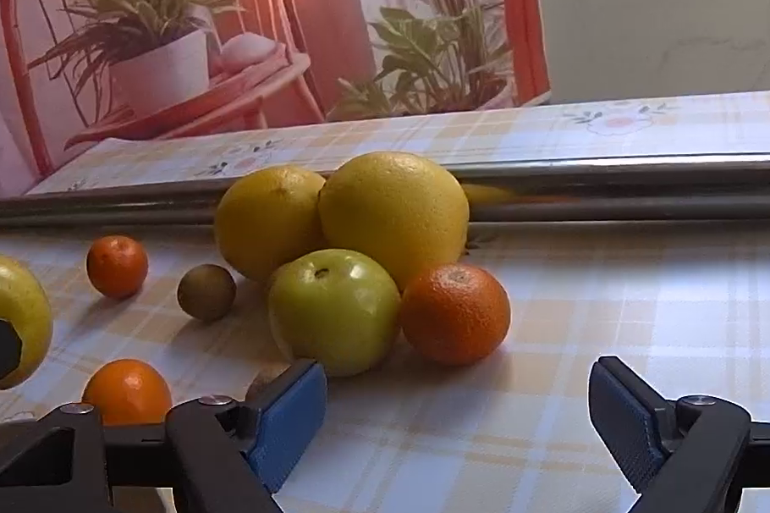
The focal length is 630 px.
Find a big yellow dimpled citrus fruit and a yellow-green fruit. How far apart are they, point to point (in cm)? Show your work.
Big yellow dimpled citrus fruit: at (266, 223), depth: about 26.4 cm
Yellow-green fruit: at (393, 207), depth: about 23.9 cm
Difference across the image: about 5.8 cm
Depth difference = 26.4 - 23.9 = 2.5 cm
Total distance = sqrt(difference across the image^2 + depth difference^2) = sqrt(5.8^2 + 2.5^2) = 6.3 cm
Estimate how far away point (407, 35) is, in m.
1.015
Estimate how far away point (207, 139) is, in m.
0.548
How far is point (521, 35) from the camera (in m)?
1.167
